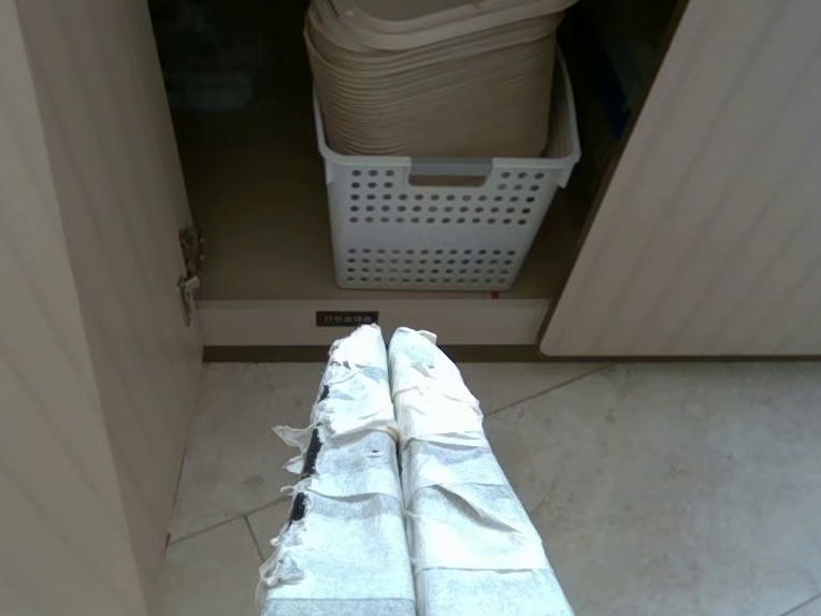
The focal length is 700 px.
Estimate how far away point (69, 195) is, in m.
0.41
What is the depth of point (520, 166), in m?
0.67
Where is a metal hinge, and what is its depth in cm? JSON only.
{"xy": [190, 234], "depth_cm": 74.7}
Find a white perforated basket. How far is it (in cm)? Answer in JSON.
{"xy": [434, 216], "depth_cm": 75.1}
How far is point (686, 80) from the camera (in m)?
0.53
